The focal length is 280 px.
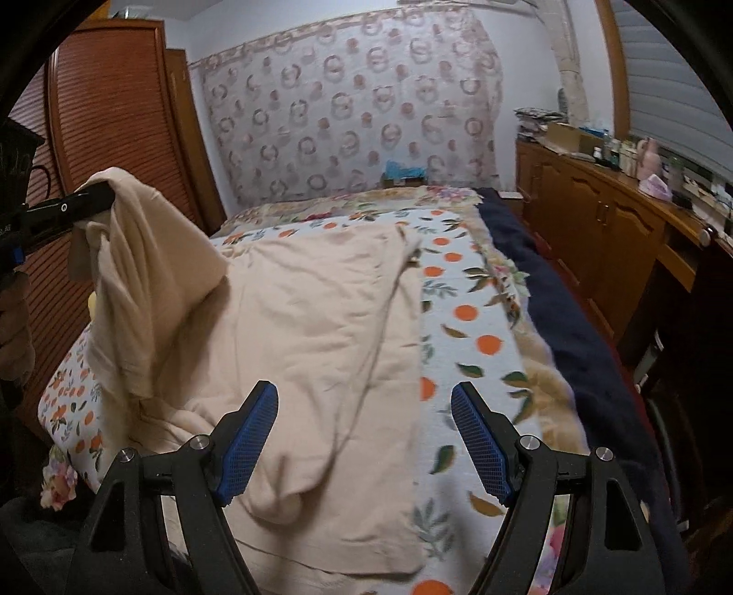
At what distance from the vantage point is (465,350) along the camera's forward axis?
0.21 m

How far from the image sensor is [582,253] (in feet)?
3.72

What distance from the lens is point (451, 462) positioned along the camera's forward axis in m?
0.15

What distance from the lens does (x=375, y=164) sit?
6.290ft

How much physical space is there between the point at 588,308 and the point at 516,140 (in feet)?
4.55

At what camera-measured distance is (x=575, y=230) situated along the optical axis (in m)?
1.17

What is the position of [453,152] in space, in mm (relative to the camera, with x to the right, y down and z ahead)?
(634, -1152, 1772)

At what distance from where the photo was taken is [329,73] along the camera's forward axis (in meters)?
1.48

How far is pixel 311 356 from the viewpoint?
236 millimetres

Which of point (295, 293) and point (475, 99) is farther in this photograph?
point (475, 99)

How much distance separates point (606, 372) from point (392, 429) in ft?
1.66

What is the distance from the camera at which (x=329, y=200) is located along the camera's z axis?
1.41m

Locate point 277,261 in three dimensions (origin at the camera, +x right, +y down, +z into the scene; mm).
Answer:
(-120, -66, 367)

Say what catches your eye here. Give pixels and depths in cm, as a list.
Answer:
- bed (472, 330): 23.0 cm

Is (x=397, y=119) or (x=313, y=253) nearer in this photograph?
(x=313, y=253)

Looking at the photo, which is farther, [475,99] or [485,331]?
[475,99]

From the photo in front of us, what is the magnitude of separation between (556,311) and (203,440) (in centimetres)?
69.4

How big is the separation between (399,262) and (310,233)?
17.2cm
